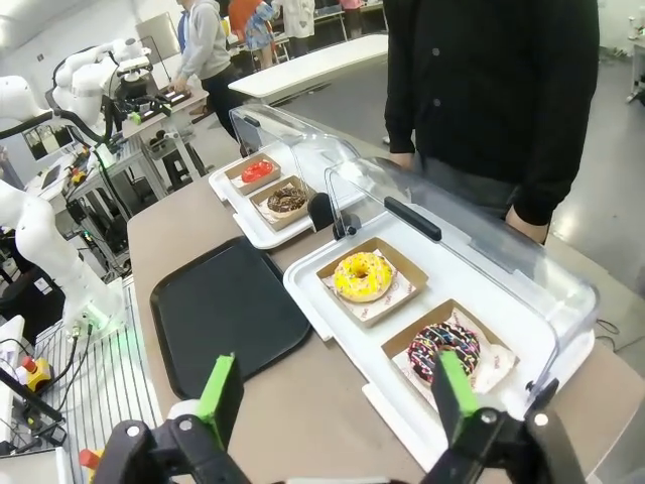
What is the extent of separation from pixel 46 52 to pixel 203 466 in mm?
5373

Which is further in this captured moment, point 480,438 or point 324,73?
point 324,73

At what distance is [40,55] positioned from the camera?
3.173m

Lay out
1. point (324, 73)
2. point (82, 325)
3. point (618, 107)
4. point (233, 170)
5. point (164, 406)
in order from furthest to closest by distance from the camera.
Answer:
point (618, 107)
point (324, 73)
point (233, 170)
point (82, 325)
point (164, 406)

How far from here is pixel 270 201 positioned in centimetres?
81.1

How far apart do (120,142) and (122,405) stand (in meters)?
1.869

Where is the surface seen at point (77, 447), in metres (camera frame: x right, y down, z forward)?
(-0.574, 0.461, 0.620)

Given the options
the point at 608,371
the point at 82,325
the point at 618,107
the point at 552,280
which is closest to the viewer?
the point at 552,280

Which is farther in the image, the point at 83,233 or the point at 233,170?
the point at 83,233

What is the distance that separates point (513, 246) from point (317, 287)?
0.351 meters

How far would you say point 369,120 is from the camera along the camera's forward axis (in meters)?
3.286

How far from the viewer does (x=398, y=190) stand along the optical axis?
0.464 metres

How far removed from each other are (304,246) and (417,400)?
0.386 m

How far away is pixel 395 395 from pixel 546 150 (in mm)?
426

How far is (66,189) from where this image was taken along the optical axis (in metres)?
1.686

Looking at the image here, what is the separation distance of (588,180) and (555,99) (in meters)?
1.983

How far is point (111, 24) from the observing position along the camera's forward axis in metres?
3.456

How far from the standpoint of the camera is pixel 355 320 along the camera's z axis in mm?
551

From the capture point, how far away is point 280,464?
413 mm

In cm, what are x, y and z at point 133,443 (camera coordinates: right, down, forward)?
(-5.2, 5.3, 8.1)

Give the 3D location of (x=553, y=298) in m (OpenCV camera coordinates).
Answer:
(0.214, 0.046, 0.290)

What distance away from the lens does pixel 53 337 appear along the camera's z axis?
938 millimetres
